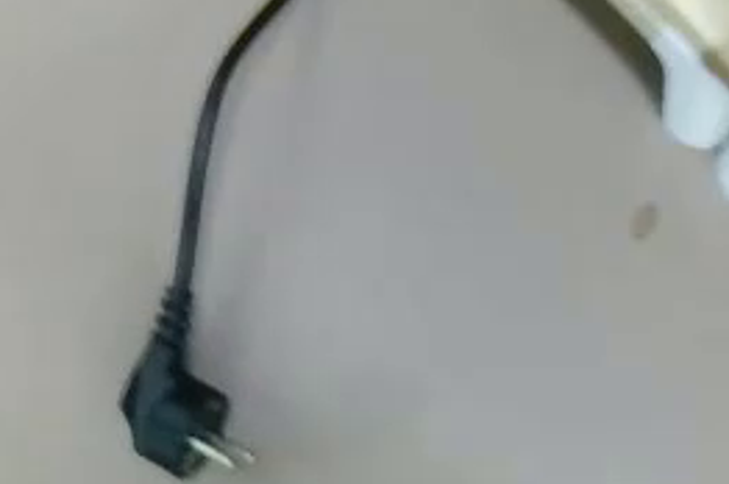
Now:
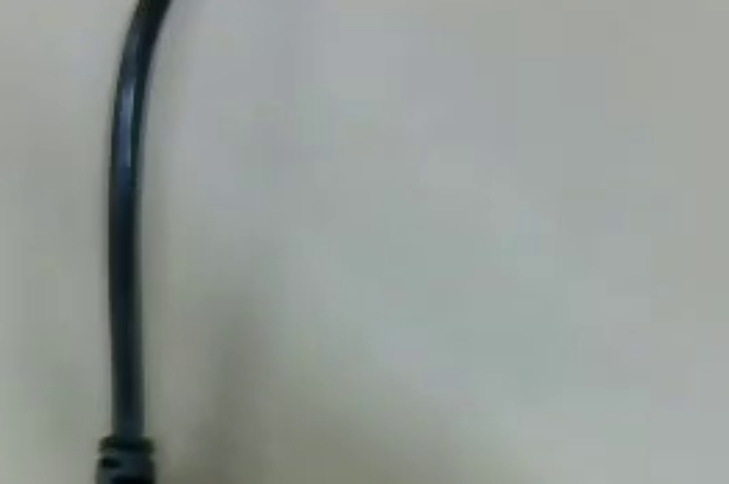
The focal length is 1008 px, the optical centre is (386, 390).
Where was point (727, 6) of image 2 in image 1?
[564, 96]
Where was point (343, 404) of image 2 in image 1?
[303, 297]
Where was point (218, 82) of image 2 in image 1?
[259, 113]
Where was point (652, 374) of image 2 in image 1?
[490, 305]
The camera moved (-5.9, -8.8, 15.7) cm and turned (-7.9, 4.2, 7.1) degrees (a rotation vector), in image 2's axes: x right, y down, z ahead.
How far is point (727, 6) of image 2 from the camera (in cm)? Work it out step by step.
Same point in image 1: (564, 96)
Lens distortion: too large to triangulate
Depth by eye ≈ 23.0 cm
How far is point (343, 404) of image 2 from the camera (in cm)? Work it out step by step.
Same point in image 1: (303, 297)
Lens distortion: small
With the camera's turn undone = (303, 297) rotated by (7.9, -4.2, -7.1) degrees = (205, 169)
Shift in y = 169 − 404 = -235 px
Pixels from centre = 169 − 390 = -221 px
Depth = (focal length × move down − pixels from centre × move ahead) / shift = (1008 × (-8.8) − (-221) × 15.7) / (-235) = (-8870.4 − (-3469.7)) / (-235) = -5400.7 / (-235) = 23.0 cm
